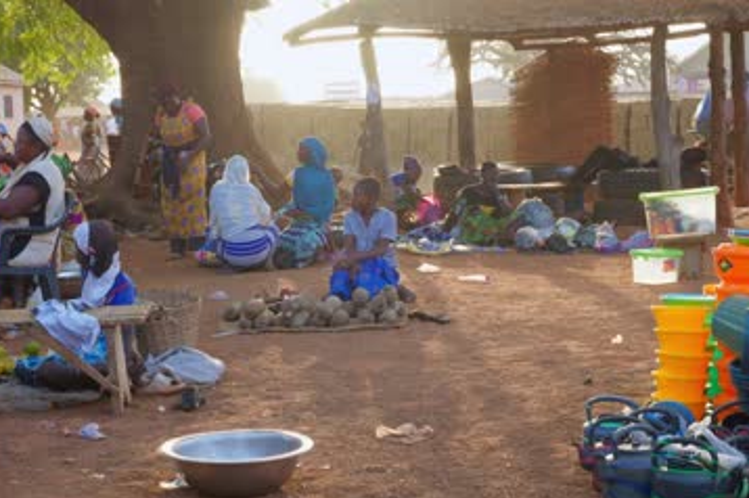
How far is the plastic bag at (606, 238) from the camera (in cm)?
1282.0
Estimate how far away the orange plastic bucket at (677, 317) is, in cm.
536.3
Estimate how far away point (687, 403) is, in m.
5.430
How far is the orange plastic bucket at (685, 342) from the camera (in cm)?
538.7
